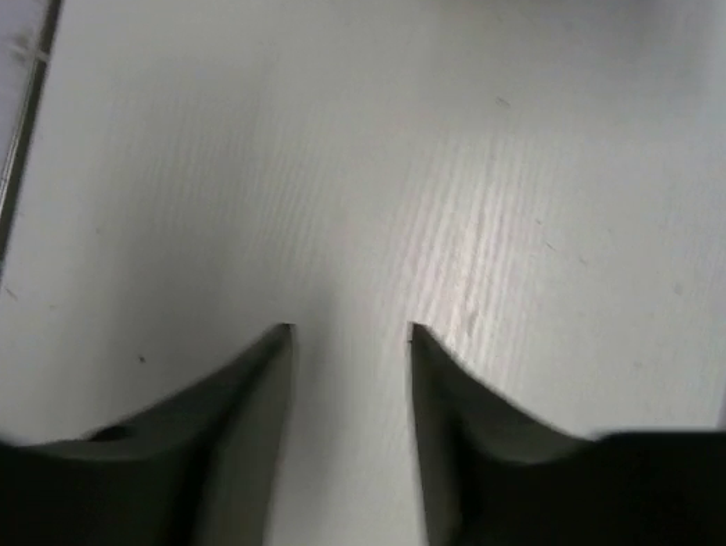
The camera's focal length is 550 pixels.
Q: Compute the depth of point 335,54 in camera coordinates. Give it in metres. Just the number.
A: 0.247
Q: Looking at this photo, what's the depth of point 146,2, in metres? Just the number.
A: 0.243
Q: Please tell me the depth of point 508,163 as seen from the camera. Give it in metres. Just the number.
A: 0.250
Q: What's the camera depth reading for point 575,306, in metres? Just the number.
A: 0.251
